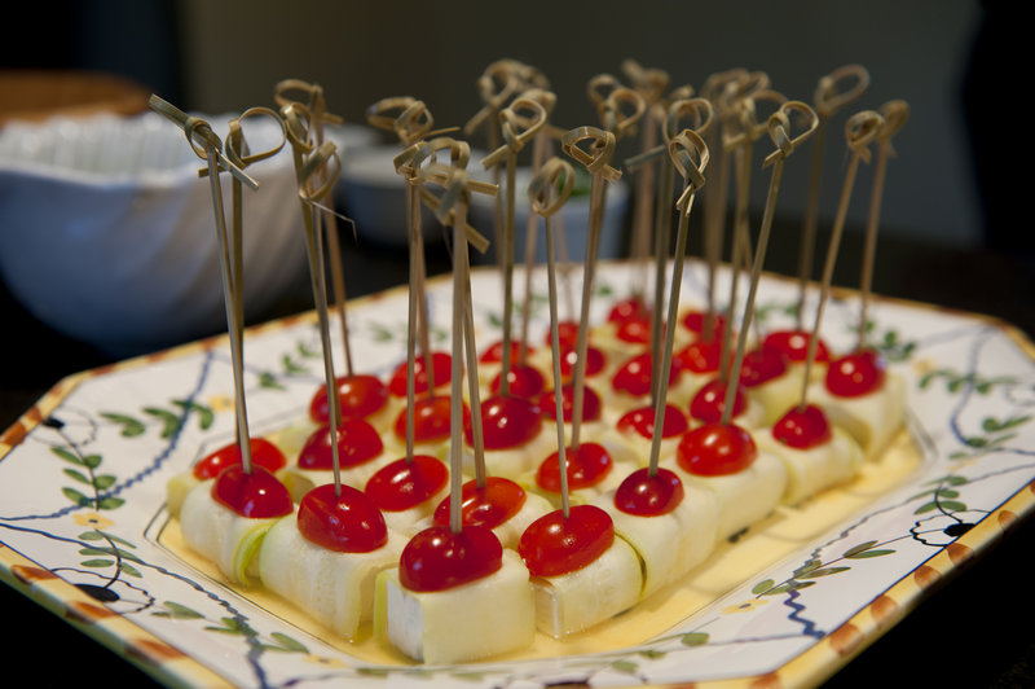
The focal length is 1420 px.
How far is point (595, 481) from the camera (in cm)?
31.2
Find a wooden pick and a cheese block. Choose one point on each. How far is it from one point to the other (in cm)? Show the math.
Wooden pick: at (308, 196), depth ≈ 27.3 cm
Cheese block: at (458, 615), depth ≈ 26.4 cm
Gap across the image ≈ 8.4 cm
Depth gap = 27.3 − 26.4 = 0.9 cm
Total distance = √(gap across the image² + depth gap²) = √(8.4² + 0.9²) = 8.4 cm
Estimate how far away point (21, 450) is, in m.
0.318
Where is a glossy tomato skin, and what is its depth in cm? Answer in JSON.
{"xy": [449, 558], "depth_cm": 26.4}
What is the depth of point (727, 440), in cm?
32.3
